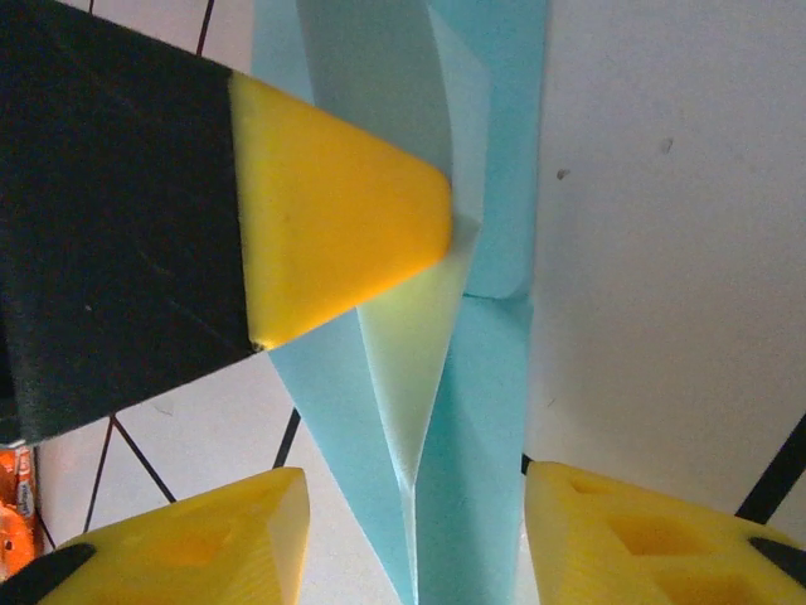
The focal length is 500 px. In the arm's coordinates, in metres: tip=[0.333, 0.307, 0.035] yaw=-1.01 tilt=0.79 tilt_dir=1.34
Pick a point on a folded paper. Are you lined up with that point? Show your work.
Folded paper: pixel (485, 417)
Going straight down, the gripper lands at: (463, 469)
Error right in the picture ≈ 0.005 m
Error up in the picture ≈ 0.011 m
Picture right, in the arm's axes = (cos(yaw), sin(yaw)) = (cos(-1.01), sin(-1.01)) = (0.532, -0.847)
Picture up, in the arm's axes = (-sin(yaw), cos(yaw)) = (0.847, 0.532)
Move = error right × picture right + error up × picture up = 0.005 × (0.532, -0.847) + 0.011 × (0.847, 0.532) = (0.012, 0.002) m
New position = tip + move = (0.333, 0.307) + (0.012, 0.002) = (0.345, 0.309) m
Length of the move = √(0.012² + 0.002²) = 0.012 m
Lined up (within 0.02 m)? 0.012 < 0.02, so yes
